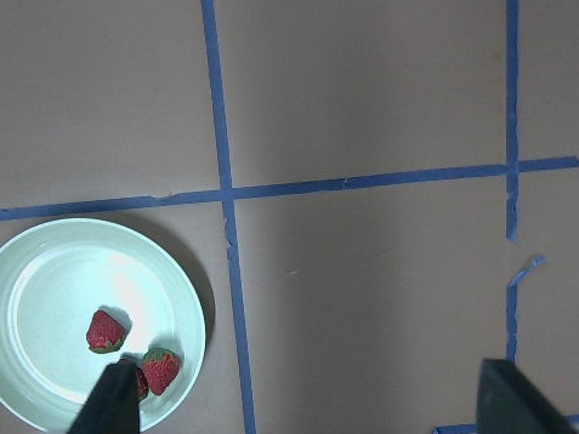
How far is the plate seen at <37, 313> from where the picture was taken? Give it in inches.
18.8 inches
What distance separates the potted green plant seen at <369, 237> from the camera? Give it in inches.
I don't see any potted green plant in this image.
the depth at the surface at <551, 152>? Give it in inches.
19.0 inches
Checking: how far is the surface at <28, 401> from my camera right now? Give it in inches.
18.8 inches
